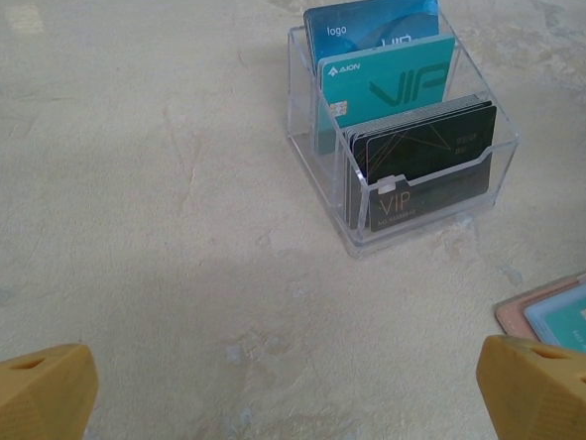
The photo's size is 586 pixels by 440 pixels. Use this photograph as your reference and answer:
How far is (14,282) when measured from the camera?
18.8 cm

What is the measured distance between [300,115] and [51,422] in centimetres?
19.8

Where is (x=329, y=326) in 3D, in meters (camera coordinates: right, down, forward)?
(0.019, 0.055, 0.199)

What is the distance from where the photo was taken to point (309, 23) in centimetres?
20.7

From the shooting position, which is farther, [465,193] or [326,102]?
[465,193]

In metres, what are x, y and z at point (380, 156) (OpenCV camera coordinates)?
(0.045, -0.033, 0.199)

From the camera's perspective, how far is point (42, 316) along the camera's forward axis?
0.182 meters

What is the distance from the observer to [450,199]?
22.7 centimetres

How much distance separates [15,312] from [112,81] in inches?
6.39

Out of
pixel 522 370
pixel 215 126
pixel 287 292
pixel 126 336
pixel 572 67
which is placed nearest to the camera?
pixel 522 370

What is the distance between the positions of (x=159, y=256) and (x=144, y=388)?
0.216 ft

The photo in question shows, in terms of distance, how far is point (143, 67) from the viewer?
0.271m

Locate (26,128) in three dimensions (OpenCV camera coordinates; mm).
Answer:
(-167, -57, 234)

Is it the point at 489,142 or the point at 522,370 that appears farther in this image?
the point at 489,142

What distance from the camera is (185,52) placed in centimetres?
28.4

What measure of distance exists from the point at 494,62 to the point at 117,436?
14.54 inches

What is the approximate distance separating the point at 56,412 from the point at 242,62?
261mm

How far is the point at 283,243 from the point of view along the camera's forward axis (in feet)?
0.717

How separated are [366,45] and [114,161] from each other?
164 mm

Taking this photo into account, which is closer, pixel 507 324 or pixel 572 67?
pixel 507 324

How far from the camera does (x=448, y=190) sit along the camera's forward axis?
0.220m

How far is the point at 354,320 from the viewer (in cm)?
20.3

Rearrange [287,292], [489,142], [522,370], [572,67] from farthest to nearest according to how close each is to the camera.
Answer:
[572,67] > [489,142] > [287,292] > [522,370]
